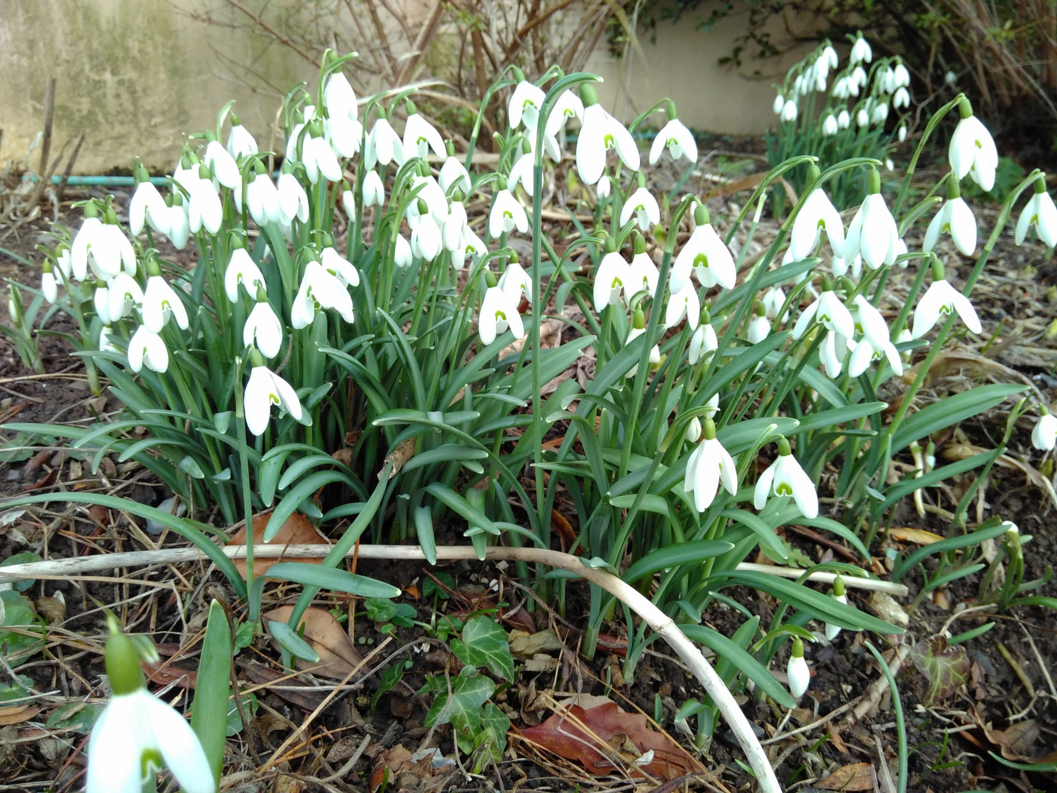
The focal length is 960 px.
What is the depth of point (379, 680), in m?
0.345
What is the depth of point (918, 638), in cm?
40.2
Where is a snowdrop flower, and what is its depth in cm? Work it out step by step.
Location: (872, 229)
Opposite edges: (871, 269), (874, 169)
Apparent span = sqrt((874 - 871)**2 + (269 - 169)**2) = 100 px
Physical span ~ 3.2 cm
Depth = focal length * physical span / apparent span = 960 * 3.2 / 100 = 30.7 cm
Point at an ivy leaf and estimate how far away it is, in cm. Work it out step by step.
Location: (485, 647)
Opposite edges: (463, 627), (513, 674)
Apparent span = sqrt((513 - 463)**2 + (674 - 627)**2) = 69 px
Physical span ~ 2.4 cm
Depth = focal length * physical span / apparent span = 960 * 2.4 / 69 = 33.4 cm
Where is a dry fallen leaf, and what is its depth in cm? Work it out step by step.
Location: (612, 742)
Opposite edges: (523, 730), (703, 768)
Apparent span = sqrt((703 - 523)**2 + (768 - 730)**2) = 184 px
Physical span ~ 6.3 cm
Depth = focal length * physical span / apparent span = 960 * 6.3 / 184 = 32.9 cm
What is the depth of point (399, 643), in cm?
35.6
